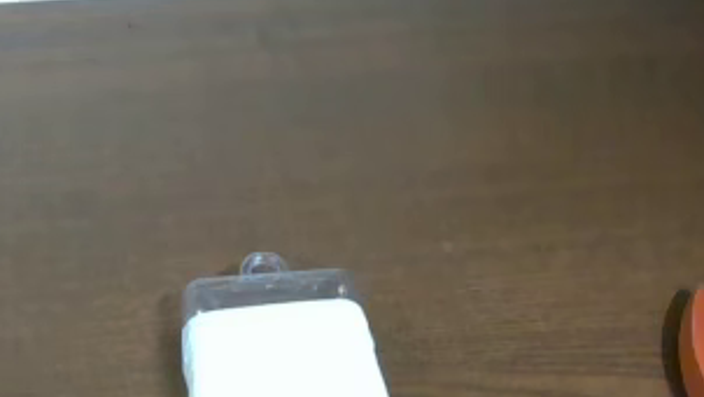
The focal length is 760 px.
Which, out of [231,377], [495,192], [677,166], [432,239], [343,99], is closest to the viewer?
[231,377]

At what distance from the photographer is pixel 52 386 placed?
0.920ft

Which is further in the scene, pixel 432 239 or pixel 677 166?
pixel 677 166

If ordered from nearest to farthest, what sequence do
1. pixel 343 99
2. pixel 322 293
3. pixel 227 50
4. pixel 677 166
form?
pixel 322 293 → pixel 677 166 → pixel 343 99 → pixel 227 50

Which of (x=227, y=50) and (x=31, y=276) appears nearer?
(x=31, y=276)

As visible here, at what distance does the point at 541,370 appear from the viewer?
0.32 m

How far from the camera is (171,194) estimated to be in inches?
15.18

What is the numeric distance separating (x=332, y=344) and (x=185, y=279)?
9.4 cm

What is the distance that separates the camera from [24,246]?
1.125 feet

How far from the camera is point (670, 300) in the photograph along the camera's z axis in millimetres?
358

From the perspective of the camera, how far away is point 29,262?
334 mm

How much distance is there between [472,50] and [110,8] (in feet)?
0.87

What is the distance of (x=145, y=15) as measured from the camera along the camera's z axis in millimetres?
559

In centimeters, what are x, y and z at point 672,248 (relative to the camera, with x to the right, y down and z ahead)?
(15.2, 2.5, 39.0)

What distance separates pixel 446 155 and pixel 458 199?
1.60 inches

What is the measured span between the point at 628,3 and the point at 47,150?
18.02 inches

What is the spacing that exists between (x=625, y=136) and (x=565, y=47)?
0.11m

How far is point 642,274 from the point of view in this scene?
0.37 meters

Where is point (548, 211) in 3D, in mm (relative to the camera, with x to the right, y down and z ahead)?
(98, 7, 404)

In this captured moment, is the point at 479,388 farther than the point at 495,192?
No

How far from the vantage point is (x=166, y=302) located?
32.4 centimetres

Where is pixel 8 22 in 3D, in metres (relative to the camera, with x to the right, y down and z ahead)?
(-0.251, -0.130, 0.533)

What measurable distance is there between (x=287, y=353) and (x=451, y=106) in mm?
254
